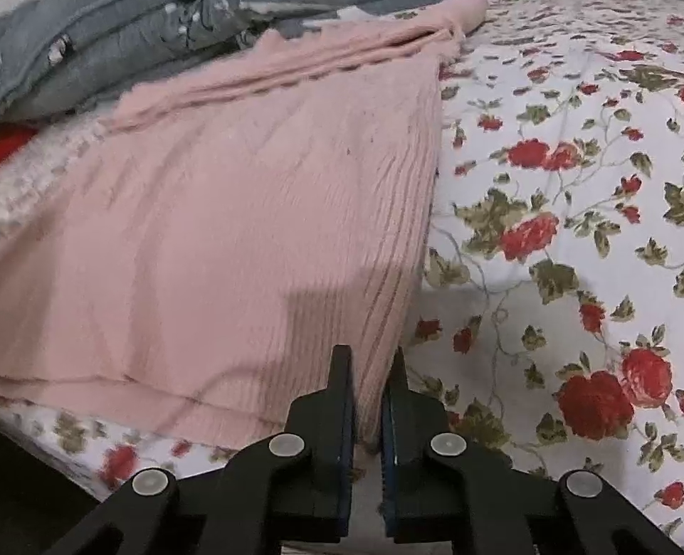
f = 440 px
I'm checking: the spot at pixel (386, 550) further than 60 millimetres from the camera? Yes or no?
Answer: Yes
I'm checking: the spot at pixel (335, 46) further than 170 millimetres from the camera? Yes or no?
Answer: Yes
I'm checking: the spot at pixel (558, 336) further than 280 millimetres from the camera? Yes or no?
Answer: No
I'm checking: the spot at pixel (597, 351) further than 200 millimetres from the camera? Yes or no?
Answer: No
